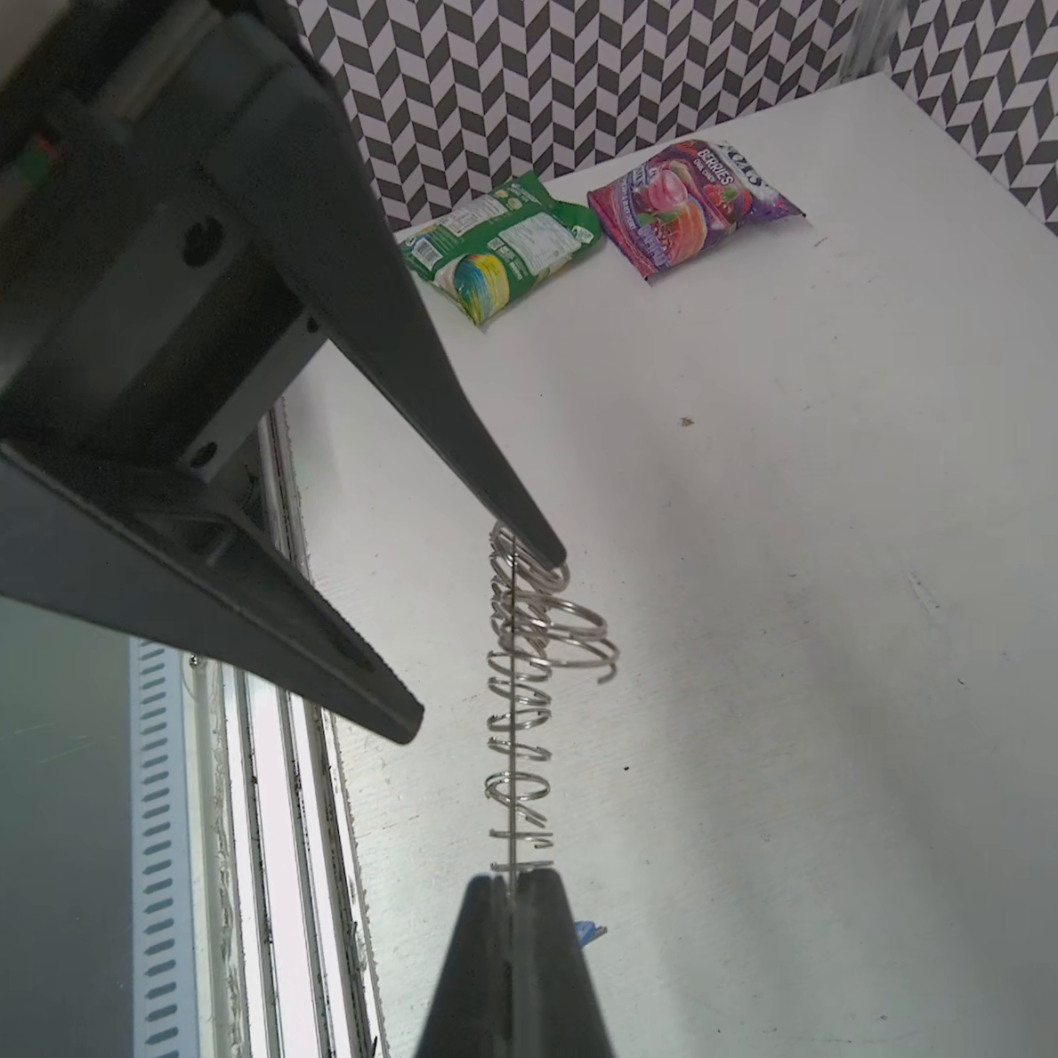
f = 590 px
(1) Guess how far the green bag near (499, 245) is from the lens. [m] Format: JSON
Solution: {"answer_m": 0.562}
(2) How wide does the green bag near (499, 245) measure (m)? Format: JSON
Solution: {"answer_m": 0.151}
